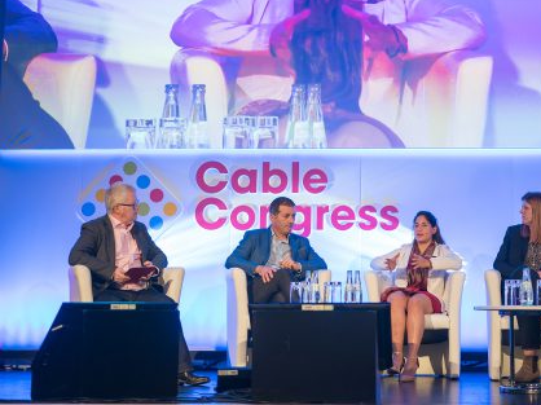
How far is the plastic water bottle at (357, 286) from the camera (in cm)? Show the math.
Endpoints: (357, 270), (359, 302)
Actual size: about 17.3 cm
Size in the image = sqrt((359 - 357)^2 + (302 - 270)^2) = 32 px
Focal length: about 1960 px
Depth = focal length * actual size / size in the image = 1960 * 17.3 / 32 = 1059.6 cm
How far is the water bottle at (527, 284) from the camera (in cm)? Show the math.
Endpoints: (526, 267), (526, 305)
Actual size: about 20.2 cm
Size in the image = 305 - 267 = 38 px
Depth = focal length * actual size / size in the image = 1960 * 20.2 / 38 = 1041.9 cm
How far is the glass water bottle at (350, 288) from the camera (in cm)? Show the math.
Endpoints: (349, 270), (349, 302)
Actual size: about 17.2 cm
Size in the image = 302 - 270 = 32 px
Depth = focal length * actual size / size in the image = 1960 * 17.2 / 32 = 1053.5 cm
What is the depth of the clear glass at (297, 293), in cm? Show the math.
Endpoints: (297, 281), (296, 303)
Actual size: about 12.0 cm
Size in the image = sqrt((297 - 296)^2 + (303 - 281)^2) = 22 px
Depth = focal length * actual size / size in the image = 1960 * 12.0 / 22 = 1069.1 cm
